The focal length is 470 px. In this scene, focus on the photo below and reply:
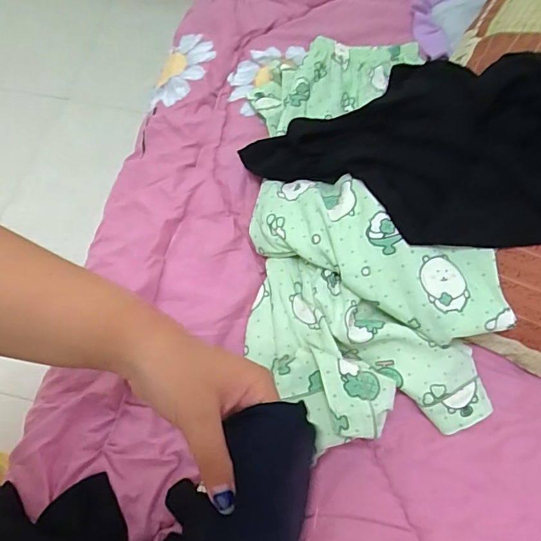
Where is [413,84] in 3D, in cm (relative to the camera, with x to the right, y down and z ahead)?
(17.6, -22.9, 57.3)

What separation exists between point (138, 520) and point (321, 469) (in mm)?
184

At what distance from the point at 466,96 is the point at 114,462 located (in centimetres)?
51.7

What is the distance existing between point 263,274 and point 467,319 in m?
0.226

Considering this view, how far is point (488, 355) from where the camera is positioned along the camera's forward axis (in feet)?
1.640

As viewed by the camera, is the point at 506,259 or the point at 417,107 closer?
the point at 506,259

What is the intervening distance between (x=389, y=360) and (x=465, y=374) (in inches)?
3.07

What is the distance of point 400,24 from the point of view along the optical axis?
0.673 meters

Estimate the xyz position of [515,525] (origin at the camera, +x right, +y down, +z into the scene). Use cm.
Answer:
(23.1, 24.0, 43.9)

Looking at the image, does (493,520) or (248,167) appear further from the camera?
(248,167)

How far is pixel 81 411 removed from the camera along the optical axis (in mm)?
472

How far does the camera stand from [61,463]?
46.1 centimetres

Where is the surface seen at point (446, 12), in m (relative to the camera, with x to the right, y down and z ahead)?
(0.253, -0.372, 0.670)

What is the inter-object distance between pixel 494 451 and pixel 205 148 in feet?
1.584

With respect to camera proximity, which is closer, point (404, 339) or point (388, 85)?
point (404, 339)

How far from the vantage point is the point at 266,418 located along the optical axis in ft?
0.867

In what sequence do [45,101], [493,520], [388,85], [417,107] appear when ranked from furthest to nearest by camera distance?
[45,101]
[388,85]
[417,107]
[493,520]

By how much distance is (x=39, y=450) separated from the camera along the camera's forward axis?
0.462 meters

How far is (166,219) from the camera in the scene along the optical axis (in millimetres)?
550

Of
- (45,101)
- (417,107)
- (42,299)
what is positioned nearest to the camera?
(42,299)

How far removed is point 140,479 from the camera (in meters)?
0.457

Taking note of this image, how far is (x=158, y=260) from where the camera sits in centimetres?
53.7

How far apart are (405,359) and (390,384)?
0.037 metres
